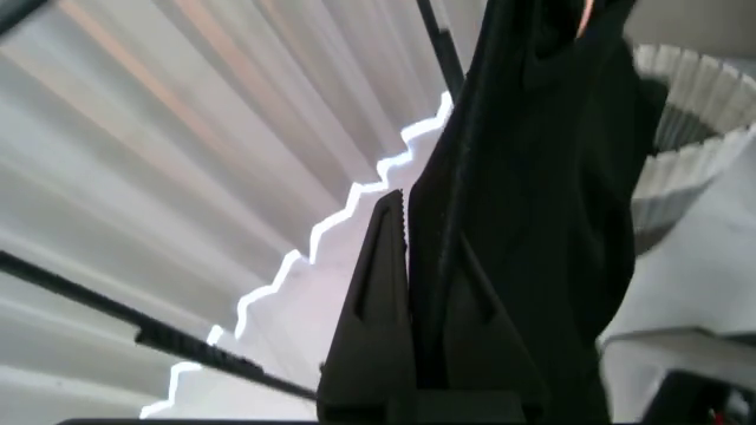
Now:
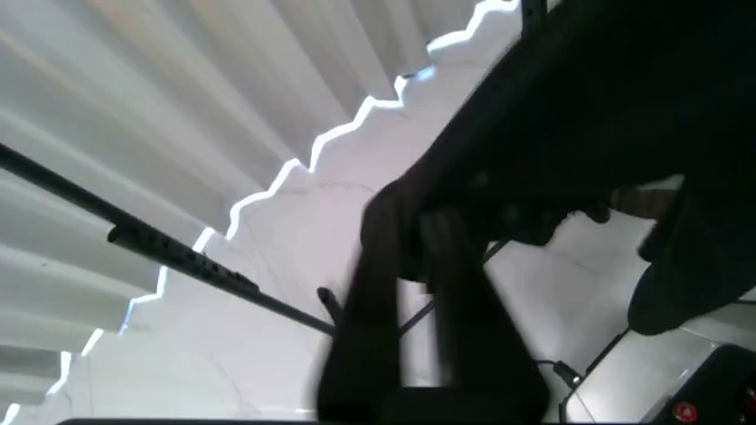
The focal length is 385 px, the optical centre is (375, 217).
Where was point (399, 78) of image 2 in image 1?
[380, 162]
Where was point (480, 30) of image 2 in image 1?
[448, 118]
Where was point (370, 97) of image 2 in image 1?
[355, 183]
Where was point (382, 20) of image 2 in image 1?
[357, 123]
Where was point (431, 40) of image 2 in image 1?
[404, 127]
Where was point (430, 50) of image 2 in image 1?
[404, 135]
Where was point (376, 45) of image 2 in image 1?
[355, 143]
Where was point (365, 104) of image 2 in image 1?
[353, 191]
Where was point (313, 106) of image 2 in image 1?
[305, 203]
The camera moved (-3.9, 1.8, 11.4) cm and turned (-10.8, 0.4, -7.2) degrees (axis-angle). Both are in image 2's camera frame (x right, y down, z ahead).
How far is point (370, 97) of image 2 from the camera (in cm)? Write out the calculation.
In image 1: (355, 183)
Lens distortion: small
Without the rotation = (355, 183) rotated by (10.8, -0.4, 7.2) degrees = (361, 105)
Parallax in x = 361 - 370 = -9 px, too small to triangulate
Depth ≈ 143.2 cm
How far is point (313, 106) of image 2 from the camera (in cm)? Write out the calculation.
In image 1: (305, 203)
Lens distortion: small
Without the rotation = (305, 203) rotated by (10.8, -0.4, 7.2) degrees = (307, 120)
Parallax in y = 120 - 106 = 14 px
Pixels from centre = 120 - 217 = -97 px
Depth = (focal length * move down - pixels from centre * move ahead) / parallax = (385 * 1.8 - (-97) * 11.4) / 14 = (693 - (-1105.8)) / 14 = 1798.8 / 14 = 128.5 cm
